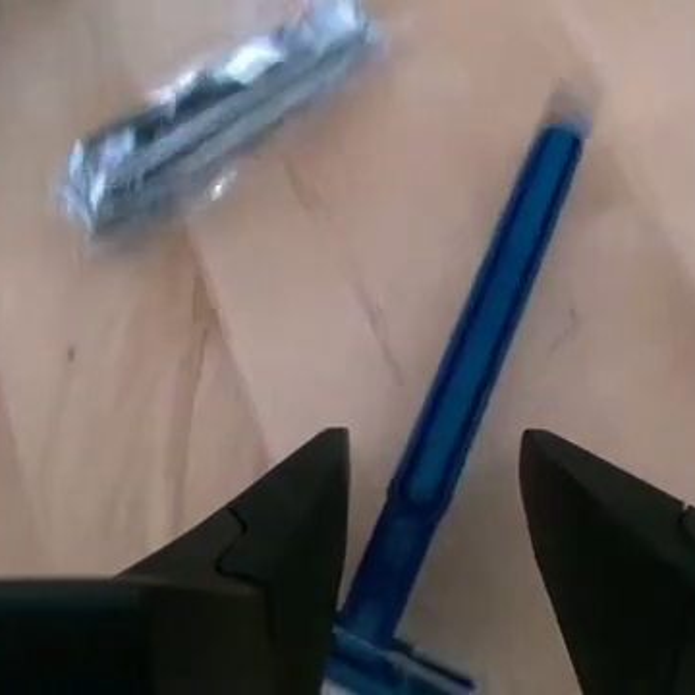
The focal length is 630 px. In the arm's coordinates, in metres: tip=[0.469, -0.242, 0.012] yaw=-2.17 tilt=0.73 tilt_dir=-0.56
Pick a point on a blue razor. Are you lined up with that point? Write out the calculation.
Blue razor: pixel (477, 367)
Going straight down, the gripper lands at: (439, 463)
Gap right in the image ≈ 0.008 m
Gap up in the image ≈ 0.017 m
Image right, in the arm's axes = (cos(yaw), sin(yaw)) = (cos(-2.17), sin(-2.17)) = (-0.564, -0.826)
Image up, in the arm's axes = (-sin(yaw), cos(yaw)) = (0.826, -0.564)
Move = gap right * image right + gap up * image up = 0.008 * (-0.564, -0.826) + 0.017 * (0.826, -0.564) = (0.010, -0.016) m
Target = tip + move = (0.469, -0.242) + (0.010, -0.016) = (0.479, -0.258) m
Distance to move = sqrt(0.010^2 + (-0.016)^2) = 0.019 m
Lined up (within 0.02 m)? 0.019 < 0.02, so yes
